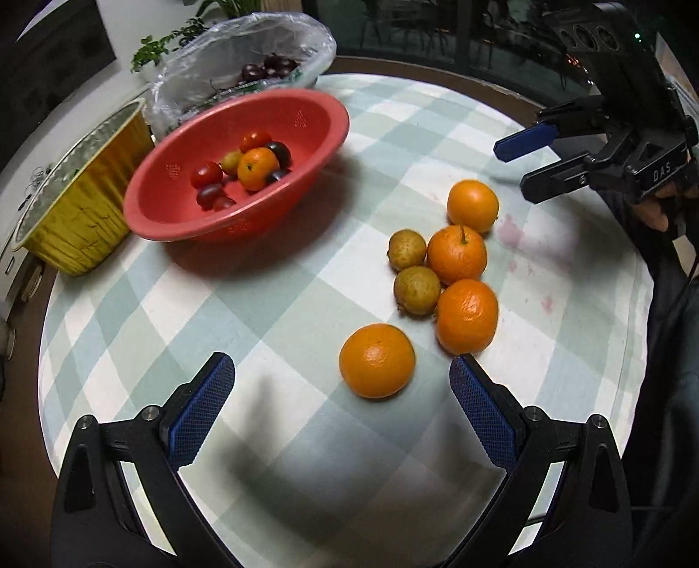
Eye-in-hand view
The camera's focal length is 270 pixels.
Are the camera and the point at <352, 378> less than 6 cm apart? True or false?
false
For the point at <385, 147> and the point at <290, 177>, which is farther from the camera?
the point at <385, 147>
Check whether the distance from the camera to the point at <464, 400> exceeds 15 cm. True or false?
false
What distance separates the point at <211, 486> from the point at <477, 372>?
approx. 15.4 cm
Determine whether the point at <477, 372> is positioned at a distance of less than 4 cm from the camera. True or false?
false
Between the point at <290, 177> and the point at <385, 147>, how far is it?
approx. 14.0 cm
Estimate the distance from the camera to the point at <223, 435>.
approx. 12.6 cm
